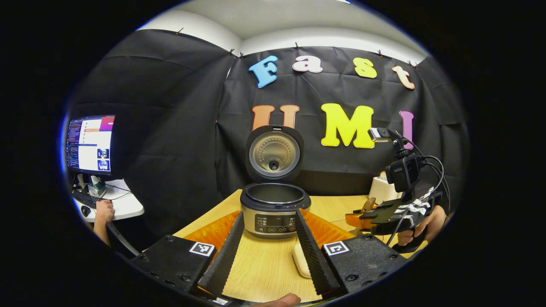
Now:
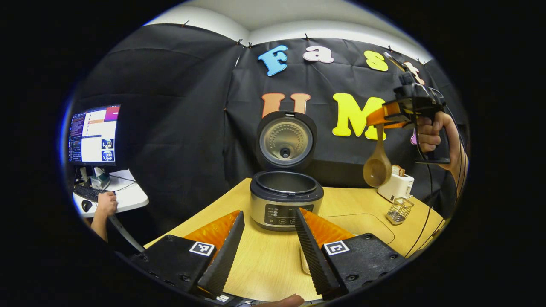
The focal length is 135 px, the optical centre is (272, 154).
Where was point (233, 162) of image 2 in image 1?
[225, 174]
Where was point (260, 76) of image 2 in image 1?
[251, 88]
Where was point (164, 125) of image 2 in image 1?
[157, 136]
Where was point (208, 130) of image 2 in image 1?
[200, 142]
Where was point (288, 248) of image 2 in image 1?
[279, 254]
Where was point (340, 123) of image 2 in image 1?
[329, 133]
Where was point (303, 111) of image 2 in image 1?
[292, 122]
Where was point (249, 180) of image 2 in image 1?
[240, 191]
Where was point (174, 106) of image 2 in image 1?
[167, 118]
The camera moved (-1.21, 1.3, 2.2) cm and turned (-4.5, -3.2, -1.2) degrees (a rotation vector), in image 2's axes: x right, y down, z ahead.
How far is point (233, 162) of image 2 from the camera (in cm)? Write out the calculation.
Same point in image 1: (225, 174)
Lens distortion: small
With the camera's turn undone = (225, 174) rotated by (4.5, 3.2, 1.2) degrees = (233, 162)
Shift in x = 233 - 233 = 0 px, too small to triangulate
Depth by eye ~ 90.2 cm
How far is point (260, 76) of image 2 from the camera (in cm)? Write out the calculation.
Same point in image 1: (251, 88)
Lens distortion: too large to triangulate
Depth by eye ~ 82.6 cm
